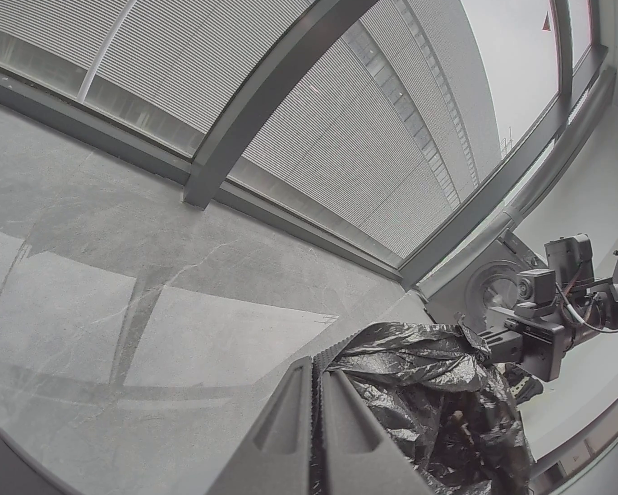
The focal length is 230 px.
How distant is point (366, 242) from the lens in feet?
4.022

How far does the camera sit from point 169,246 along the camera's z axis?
417 mm

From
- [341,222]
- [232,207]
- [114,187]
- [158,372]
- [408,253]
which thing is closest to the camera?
[158,372]

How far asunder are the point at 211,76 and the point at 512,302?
1864 millimetres

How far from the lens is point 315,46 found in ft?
1.394

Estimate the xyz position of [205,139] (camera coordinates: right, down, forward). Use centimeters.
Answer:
(-29.5, -30.4, 59.5)

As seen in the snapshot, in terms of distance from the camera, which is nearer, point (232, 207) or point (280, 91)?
point (280, 91)

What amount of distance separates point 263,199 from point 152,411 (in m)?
0.700

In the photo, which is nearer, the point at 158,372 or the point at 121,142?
the point at 158,372

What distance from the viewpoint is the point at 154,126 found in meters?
0.519

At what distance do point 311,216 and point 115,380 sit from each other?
0.840m

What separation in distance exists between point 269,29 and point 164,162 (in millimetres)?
443

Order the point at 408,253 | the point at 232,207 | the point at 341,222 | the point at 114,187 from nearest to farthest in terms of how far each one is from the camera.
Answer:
the point at 114,187 < the point at 232,207 < the point at 341,222 < the point at 408,253

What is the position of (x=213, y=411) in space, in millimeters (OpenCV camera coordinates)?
(-127, 218, 260)

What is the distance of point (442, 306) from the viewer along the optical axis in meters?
1.450

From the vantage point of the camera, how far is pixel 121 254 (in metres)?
0.322

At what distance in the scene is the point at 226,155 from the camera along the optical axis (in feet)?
1.731

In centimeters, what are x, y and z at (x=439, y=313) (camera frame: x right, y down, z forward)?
(89.7, 45.8, 145.2)

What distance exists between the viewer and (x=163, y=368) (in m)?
0.257

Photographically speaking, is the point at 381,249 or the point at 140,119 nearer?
the point at 140,119

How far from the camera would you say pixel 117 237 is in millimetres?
335

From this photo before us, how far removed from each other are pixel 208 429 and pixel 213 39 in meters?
0.770

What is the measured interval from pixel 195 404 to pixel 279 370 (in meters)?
0.171
